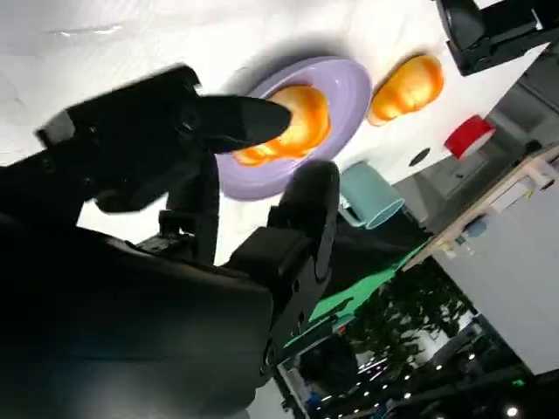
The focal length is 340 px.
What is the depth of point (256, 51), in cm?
27.3
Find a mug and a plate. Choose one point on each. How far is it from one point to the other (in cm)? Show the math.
Mug: pixel (371, 196), depth ~ 54.7 cm
Plate: pixel (349, 83), depth ~ 35.8 cm
Gap across the image ~ 13.2 cm
Depth gap = 54.7 - 35.8 = 18.9 cm
Distance = sqrt(gap across the image**2 + depth gap**2) = sqrt(13.2**2 + 18.9**2) = 23.1 cm
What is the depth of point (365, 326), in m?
4.191
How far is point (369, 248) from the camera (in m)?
1.101
